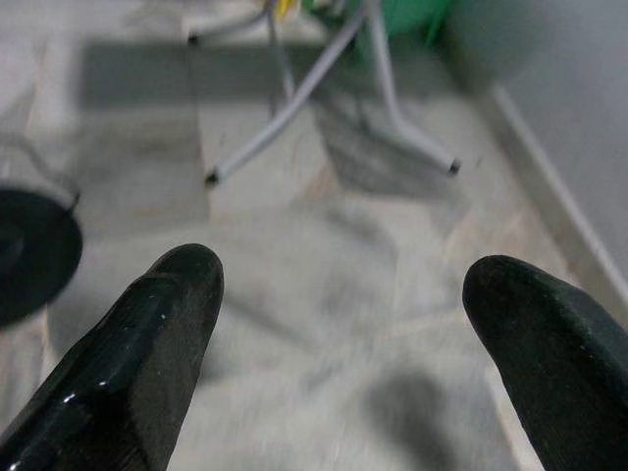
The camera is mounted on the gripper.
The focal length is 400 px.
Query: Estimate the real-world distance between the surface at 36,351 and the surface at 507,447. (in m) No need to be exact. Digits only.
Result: 0.82
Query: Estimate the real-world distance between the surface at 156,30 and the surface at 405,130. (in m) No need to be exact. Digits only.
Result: 0.72
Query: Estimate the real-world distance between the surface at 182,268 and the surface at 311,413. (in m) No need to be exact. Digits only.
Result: 0.66
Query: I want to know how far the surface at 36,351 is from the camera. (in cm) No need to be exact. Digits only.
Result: 65
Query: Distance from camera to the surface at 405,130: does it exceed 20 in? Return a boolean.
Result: true
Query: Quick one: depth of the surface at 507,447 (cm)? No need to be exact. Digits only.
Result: 70
